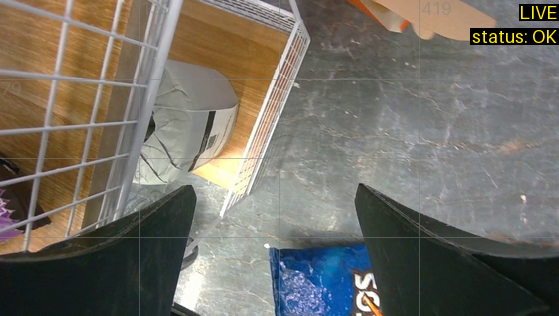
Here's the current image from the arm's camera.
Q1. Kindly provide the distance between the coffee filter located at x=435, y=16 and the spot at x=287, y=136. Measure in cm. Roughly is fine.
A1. The 3D distance between the coffee filter located at x=435, y=16 and the spot at x=287, y=136 comes to 18 centimeters.

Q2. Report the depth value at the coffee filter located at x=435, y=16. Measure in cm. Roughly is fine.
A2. In camera coordinates, the coffee filter located at x=435, y=16 has a depth of 23 centimeters.

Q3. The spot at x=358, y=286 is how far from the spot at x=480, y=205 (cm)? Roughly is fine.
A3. Measured in 3D, the distance from the spot at x=480, y=205 to the spot at x=358, y=286 is 16 centimeters.

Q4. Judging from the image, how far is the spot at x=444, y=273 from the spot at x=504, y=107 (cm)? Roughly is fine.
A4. In the real scene, the spot at x=444, y=273 and the spot at x=504, y=107 are separated by 29 centimeters, point to point.

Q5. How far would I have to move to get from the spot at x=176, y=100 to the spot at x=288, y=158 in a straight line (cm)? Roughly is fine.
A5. The estimated distance from the spot at x=288, y=158 to the spot at x=176, y=100 is 15 centimeters.

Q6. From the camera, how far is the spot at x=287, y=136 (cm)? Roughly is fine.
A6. From the look of it, the spot at x=287, y=136 is 33 centimeters from the camera.

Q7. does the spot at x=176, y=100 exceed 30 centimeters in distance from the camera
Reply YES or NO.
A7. NO

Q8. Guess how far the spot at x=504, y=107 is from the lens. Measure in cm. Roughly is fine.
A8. From the lens, the spot at x=504, y=107 is about 28 centimeters away.

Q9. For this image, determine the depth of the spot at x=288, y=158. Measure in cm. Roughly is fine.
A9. The range from the camera to the spot at x=288, y=158 is 34 centimeters.

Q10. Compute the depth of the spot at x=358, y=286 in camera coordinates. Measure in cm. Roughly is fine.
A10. The spot at x=358, y=286 lies at roughly 31 centimeters from the camera.

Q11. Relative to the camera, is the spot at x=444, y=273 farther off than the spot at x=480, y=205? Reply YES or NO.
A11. NO

